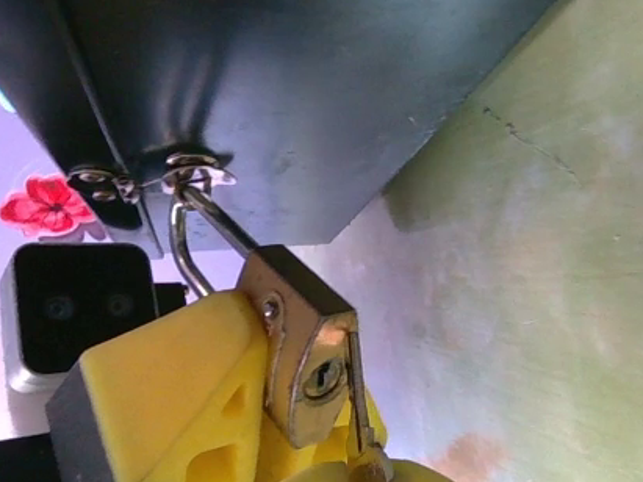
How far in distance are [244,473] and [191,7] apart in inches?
3.23

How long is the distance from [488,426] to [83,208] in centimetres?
63.5

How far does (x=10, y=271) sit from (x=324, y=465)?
0.135 meters

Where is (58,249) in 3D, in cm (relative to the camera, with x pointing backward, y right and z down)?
(-19.3, -8.1, 0.3)

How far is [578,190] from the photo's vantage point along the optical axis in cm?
11.9

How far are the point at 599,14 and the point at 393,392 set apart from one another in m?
0.196

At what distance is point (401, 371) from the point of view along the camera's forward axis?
25.1 centimetres

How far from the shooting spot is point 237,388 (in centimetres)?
10.8

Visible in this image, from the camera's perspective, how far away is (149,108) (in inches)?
4.59

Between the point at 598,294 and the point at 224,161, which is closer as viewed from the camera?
the point at 598,294

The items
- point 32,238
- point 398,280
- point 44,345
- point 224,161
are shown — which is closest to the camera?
point 224,161

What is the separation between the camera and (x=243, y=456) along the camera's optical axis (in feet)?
0.372

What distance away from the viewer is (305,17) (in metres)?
0.093

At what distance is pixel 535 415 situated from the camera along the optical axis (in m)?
0.148

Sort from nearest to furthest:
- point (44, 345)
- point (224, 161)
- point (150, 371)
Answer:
1. point (150, 371)
2. point (224, 161)
3. point (44, 345)

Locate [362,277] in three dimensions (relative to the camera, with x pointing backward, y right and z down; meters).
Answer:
(-0.292, 0.020, 0.018)

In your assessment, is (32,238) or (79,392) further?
(32,238)

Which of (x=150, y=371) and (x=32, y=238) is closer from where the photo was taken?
(x=150, y=371)

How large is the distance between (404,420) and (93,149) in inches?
7.01

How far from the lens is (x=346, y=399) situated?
0.121m

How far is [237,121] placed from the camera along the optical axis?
0.129 metres

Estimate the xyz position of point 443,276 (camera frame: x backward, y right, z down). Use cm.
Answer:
(-19.3, 3.9, 1.1)

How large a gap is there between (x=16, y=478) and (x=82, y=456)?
1.62 inches
